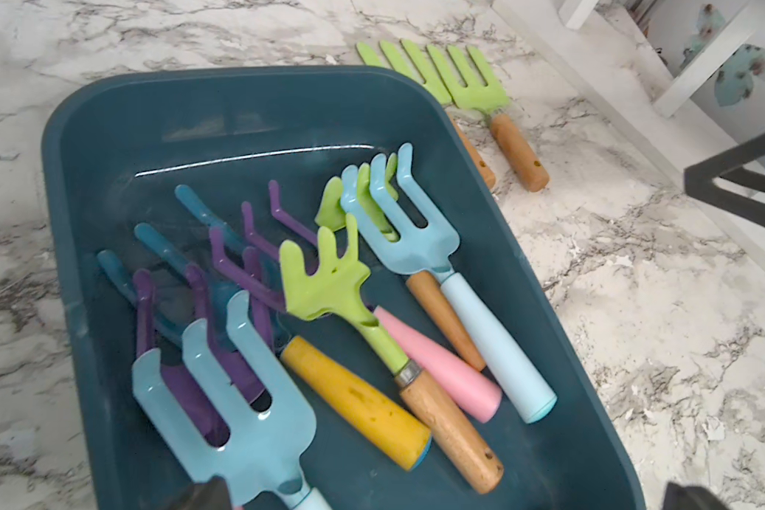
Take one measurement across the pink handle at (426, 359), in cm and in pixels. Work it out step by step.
Actual size ~ 8.6 cm
Edge pixels: (386, 330), (496, 409)
Apparent size = sqrt((496 - 386)**2 + (409 - 330)**2) = 135 px
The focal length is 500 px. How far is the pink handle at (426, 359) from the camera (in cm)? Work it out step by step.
Distance = focal length * actual size / apparent size = 500 * 8.6 / 135 = 31.9 cm
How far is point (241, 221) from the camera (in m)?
0.34
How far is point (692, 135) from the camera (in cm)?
63.0
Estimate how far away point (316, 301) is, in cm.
30.5
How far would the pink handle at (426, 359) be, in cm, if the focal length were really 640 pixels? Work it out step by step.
Distance = focal length * actual size / apparent size = 640 * 8.6 / 135 = 40.8 cm
